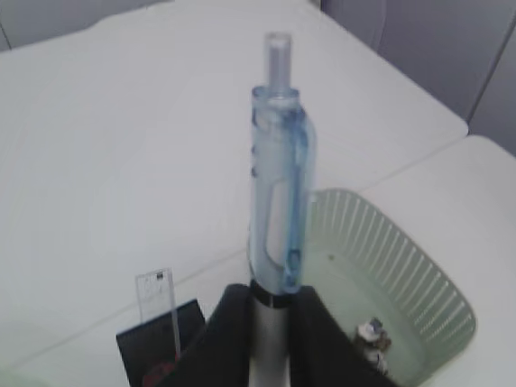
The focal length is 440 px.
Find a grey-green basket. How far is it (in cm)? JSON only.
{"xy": [366, 270], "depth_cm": 52.4}
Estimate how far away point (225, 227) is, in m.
0.57
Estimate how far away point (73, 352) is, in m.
0.47
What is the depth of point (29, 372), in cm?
45.3
